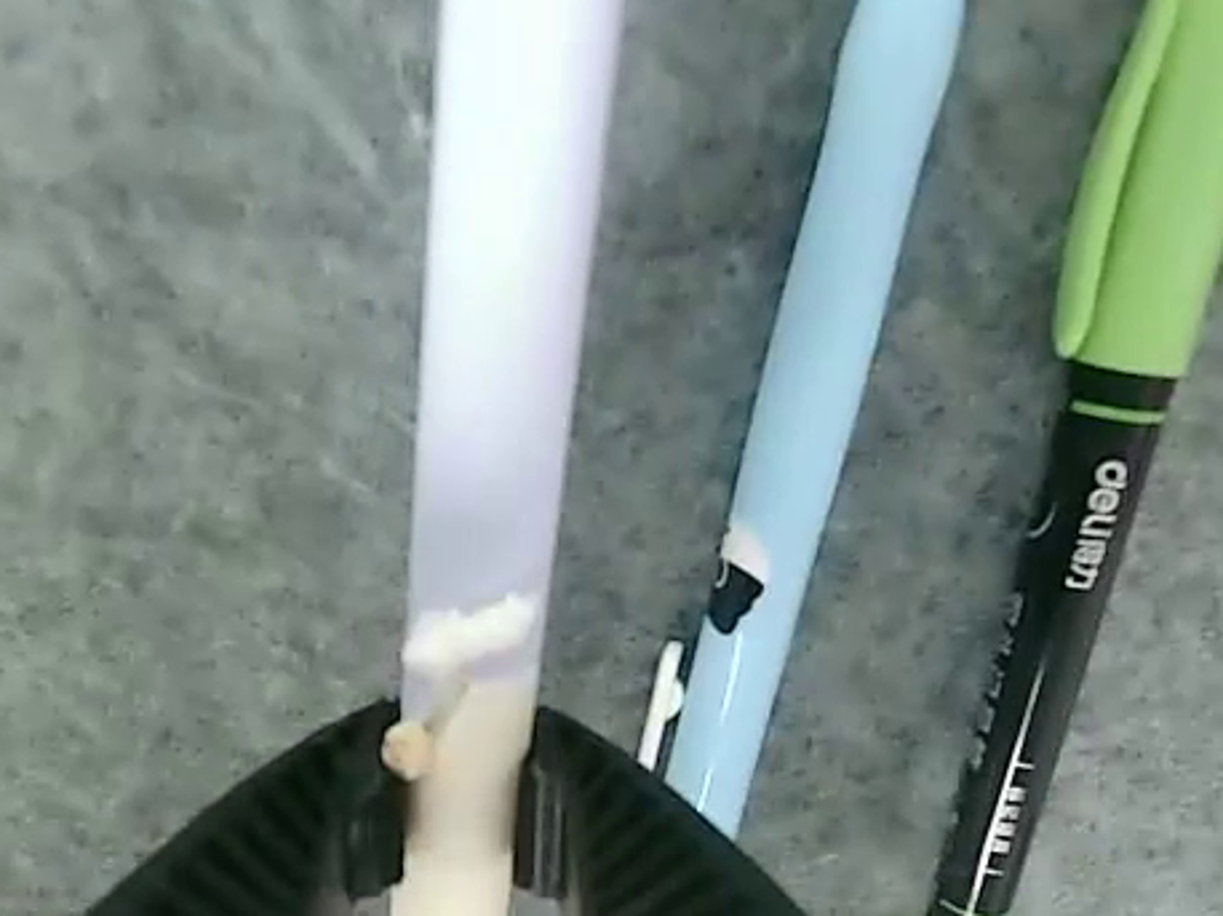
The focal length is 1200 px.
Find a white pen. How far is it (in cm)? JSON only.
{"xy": [514, 316], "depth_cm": 10.2}
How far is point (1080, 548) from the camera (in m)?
0.140
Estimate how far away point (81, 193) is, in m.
0.134
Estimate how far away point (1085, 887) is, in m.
0.172
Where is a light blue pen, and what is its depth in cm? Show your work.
Position in the image: (839, 316)
Edge pixels: (766, 352), (866, 381)
Apparent size = sqrt((866 - 766)^2 + (381 - 352)^2) = 104 px
Actual size: about 1.2 cm
Depth = focal length * actual size / apparent size = 1200 * 1.2 / 104 = 13.8 cm
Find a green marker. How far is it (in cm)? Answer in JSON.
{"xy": [1106, 425], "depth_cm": 13.4}
